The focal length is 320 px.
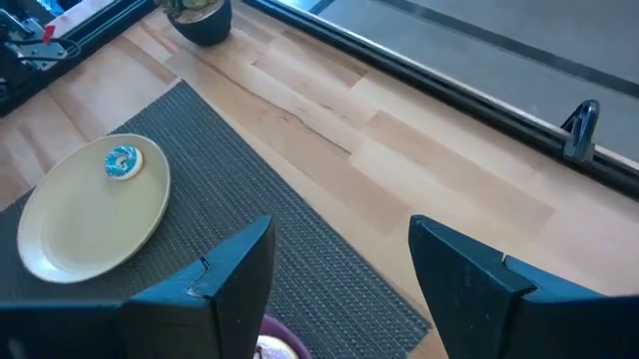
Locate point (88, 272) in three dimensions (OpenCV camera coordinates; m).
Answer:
(-0.257, 0.104, 0.363)

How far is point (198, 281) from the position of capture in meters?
0.064

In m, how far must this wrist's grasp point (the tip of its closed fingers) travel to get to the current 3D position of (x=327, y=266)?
0.240

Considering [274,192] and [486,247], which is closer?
[486,247]

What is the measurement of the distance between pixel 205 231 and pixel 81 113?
1.079ft

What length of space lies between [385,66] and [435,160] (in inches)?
6.16

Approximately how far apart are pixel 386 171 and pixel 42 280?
16.92 inches

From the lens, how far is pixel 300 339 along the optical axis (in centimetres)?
31.0

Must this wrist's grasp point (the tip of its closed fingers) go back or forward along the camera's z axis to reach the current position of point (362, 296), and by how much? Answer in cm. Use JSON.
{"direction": "forward", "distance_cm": 21.0}

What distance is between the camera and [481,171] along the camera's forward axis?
0.361m

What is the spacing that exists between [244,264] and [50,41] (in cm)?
72.7

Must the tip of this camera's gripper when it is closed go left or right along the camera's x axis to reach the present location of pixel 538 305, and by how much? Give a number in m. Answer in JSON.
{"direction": "right", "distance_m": 0.027}

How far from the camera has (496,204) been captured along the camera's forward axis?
0.340 meters

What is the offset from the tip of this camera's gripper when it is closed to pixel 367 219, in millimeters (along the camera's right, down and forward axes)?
(44, 25, 247)

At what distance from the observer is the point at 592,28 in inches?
59.73

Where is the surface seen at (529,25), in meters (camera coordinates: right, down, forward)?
(1.045, -0.762, 1.591)

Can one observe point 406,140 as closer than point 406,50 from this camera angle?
Yes

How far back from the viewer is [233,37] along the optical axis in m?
0.543

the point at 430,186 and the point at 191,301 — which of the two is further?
the point at 430,186

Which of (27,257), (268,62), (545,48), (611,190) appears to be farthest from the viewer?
(545,48)

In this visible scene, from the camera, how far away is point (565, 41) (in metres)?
1.509

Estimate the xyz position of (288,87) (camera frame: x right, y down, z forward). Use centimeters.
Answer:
(-4.2, -13.3, 46.9)

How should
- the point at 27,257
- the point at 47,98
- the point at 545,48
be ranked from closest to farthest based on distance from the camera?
the point at 27,257, the point at 47,98, the point at 545,48

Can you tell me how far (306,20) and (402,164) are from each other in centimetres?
29.7

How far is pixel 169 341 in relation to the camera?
0.042 m

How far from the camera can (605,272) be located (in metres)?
0.294

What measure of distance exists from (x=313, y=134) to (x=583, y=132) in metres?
0.291
